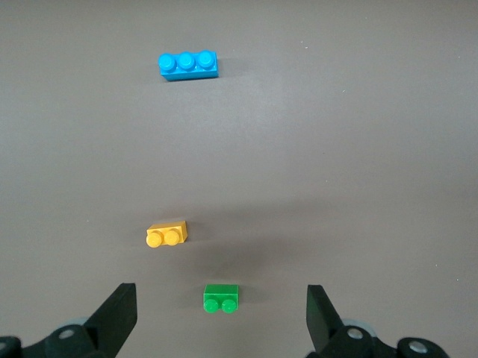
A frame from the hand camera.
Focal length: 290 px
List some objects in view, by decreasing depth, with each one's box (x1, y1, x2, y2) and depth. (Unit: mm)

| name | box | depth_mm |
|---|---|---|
| green toy brick | [203, 284, 239, 313] | 524 |
| yellow toy brick | [146, 221, 187, 248] | 497 |
| blue toy brick | [158, 50, 219, 81] | 469 |

